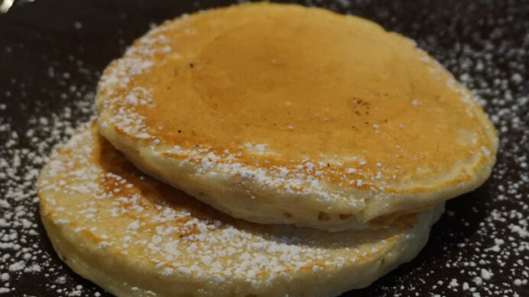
For this image, determine the depth of the golden brown pancake top at (x=295, y=97). (in centimetres) Digits only.
Answer: 31.0
Please tell me the depth of the stack of pancakes as seen from the camera. (in centimetres) Digits only.
Answer: 28.8
What is the true length of the golden brown pancake top at (x=295, y=97), not its size in pixels in centimetres? Digits only.
Answer: 11.6
If I drew a straight line from the pancake at (x=197, y=242) to the golden brown pancake top at (x=295, y=97), how long would it be in centimetres? Digits only.
Answer: 5.4
distance from camera to the pancake at (x=197, y=242) in centimetres? Digits only.
Answer: 29.1
